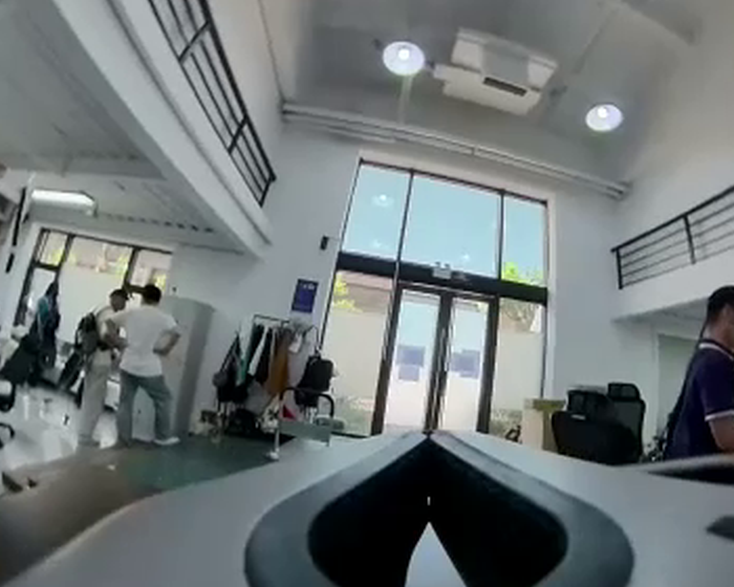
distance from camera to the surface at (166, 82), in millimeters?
Around 1857 millimeters.

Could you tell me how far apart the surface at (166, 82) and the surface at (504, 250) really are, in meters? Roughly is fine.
Around 5.12 meters.

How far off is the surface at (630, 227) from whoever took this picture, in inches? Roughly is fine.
Around 179 inches.

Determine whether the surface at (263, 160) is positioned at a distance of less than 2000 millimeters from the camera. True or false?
False.

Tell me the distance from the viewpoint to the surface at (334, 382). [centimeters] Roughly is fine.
Around 475 centimeters.

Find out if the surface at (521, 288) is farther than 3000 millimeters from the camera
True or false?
True.

